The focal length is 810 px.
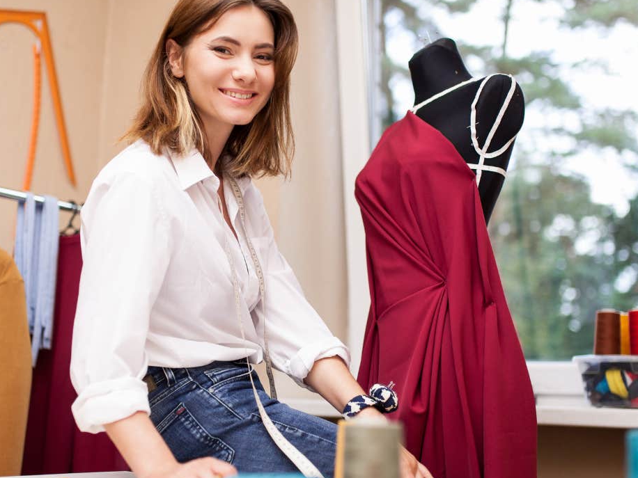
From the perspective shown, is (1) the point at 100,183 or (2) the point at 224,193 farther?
(2) the point at 224,193

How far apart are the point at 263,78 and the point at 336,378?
52 centimetres

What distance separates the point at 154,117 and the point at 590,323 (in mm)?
1318

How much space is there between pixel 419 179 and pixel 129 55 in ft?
5.19

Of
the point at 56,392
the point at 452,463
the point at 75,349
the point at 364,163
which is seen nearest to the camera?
the point at 75,349

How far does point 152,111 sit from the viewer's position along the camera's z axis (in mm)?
1329

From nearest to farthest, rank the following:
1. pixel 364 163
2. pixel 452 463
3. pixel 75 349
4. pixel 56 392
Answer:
pixel 75 349 < pixel 452 463 < pixel 56 392 < pixel 364 163

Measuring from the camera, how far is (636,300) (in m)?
2.05

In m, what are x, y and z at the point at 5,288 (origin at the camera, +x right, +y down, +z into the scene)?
(-0.73, 0.12, 1.84)

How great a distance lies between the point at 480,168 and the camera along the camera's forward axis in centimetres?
152

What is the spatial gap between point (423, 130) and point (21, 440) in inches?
44.6

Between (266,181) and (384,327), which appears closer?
(384,327)

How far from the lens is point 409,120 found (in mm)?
1540

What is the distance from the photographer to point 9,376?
5.89 feet

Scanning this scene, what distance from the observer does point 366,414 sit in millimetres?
1240

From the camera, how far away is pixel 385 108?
8.14 ft

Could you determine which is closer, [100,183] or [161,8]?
[100,183]

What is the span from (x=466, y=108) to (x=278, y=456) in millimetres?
796

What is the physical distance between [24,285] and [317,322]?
0.84m

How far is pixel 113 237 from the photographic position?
105 cm

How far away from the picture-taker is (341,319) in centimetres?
236

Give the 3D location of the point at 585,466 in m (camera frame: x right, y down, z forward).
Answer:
(0.60, 0.52, 1.89)

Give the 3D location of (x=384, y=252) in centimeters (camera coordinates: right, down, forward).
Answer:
(12, 3, 152)
